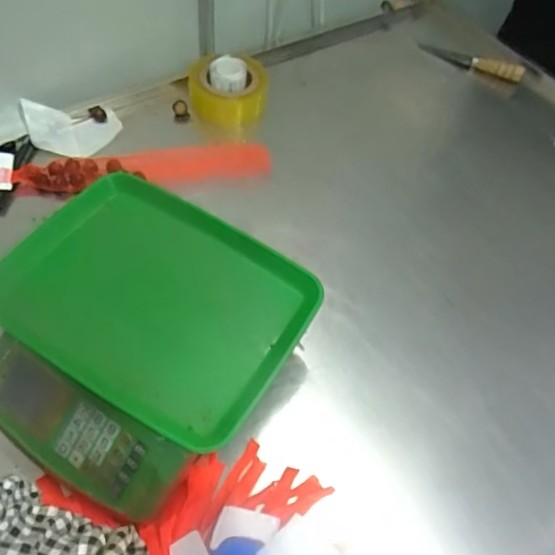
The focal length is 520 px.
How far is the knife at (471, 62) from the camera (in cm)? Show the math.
Edge pixels: (418, 46), (525, 70)
Actual size across the line of sight ≈ 21.6 cm
Size in the image = √((525 − 418)² + (70 − 46)²) = 110 px
Distance = focal length × actual size / size in the image = 520 × 21.6 / 110 = 102.1 cm
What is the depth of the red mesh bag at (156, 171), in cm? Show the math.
Edge pixels: (11, 181), (269, 158)
Actual size across the line of sight ≈ 39.5 cm
Size in the image = √((269 − 11)² + (181 − 158)²) = 259 px
Distance = focal length × actual size / size in the image = 520 × 39.5 / 259 = 79.3 cm
